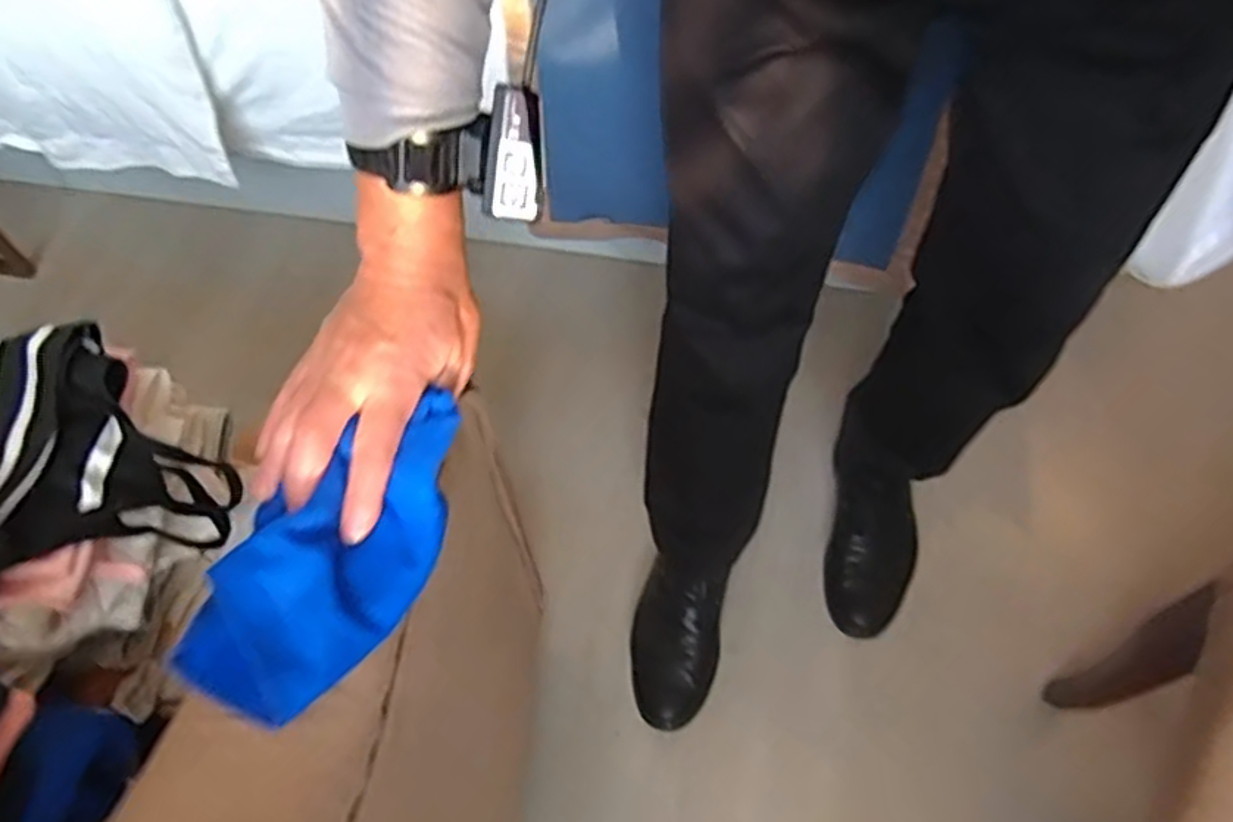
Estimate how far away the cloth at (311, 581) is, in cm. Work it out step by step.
Opposite edges: (455, 397), (219, 704)
True span ≈ 20.4 cm
Apparent span = √((455 − 219)² + (704 − 397)²) = 387 px
Focal length ≈ 860 px
Distance = focal length × true span / apparent span = 860 × 20.4 / 387 = 45.3 cm
